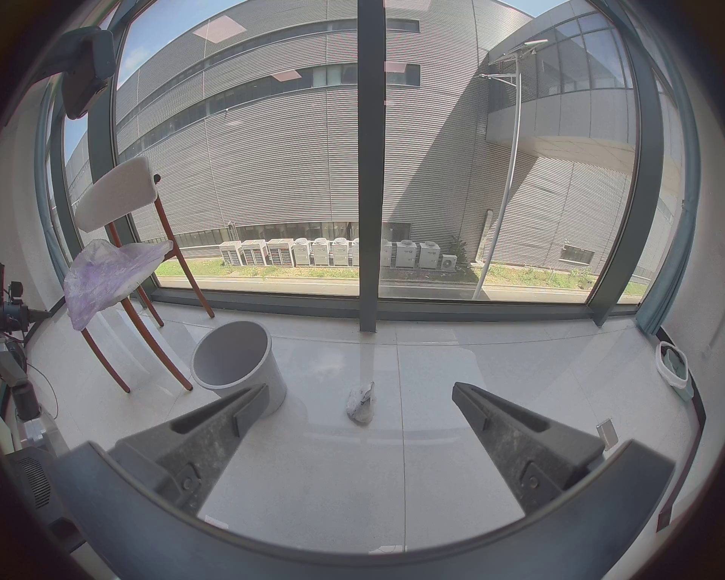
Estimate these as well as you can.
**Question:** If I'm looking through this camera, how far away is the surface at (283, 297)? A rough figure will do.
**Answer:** 88 cm.

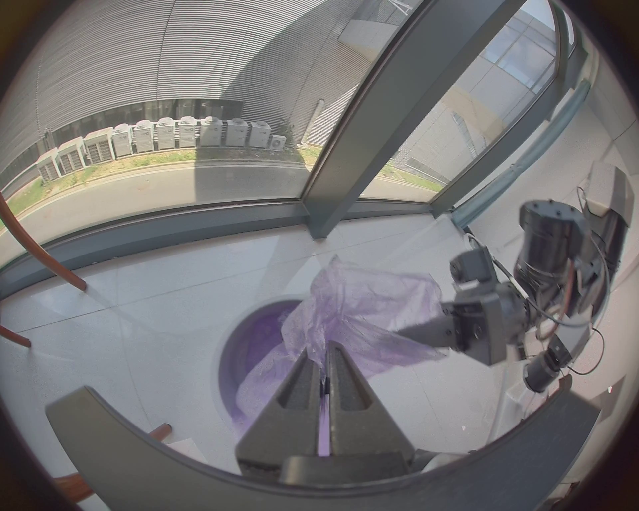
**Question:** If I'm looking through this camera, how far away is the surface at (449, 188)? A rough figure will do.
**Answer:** 126 cm.

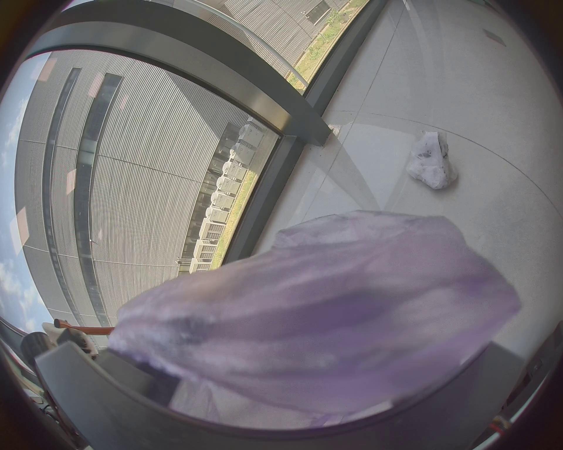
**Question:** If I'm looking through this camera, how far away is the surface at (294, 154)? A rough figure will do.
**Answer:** 48 cm.

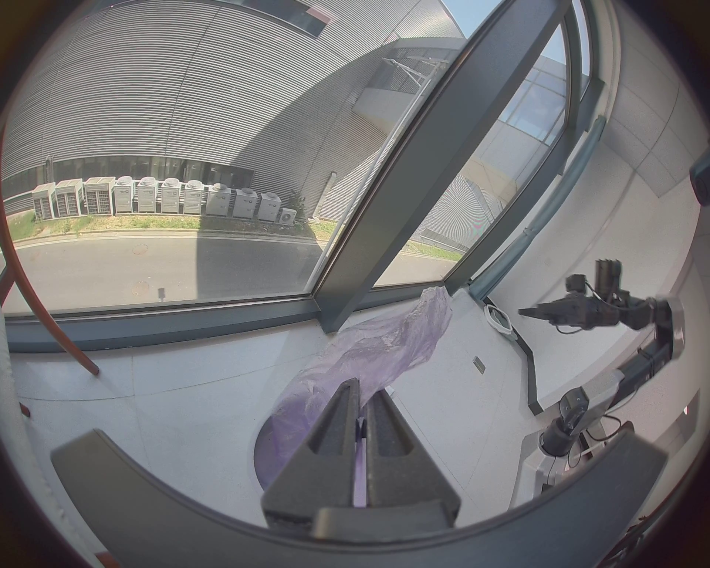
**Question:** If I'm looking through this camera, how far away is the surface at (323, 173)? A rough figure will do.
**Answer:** 43 cm.

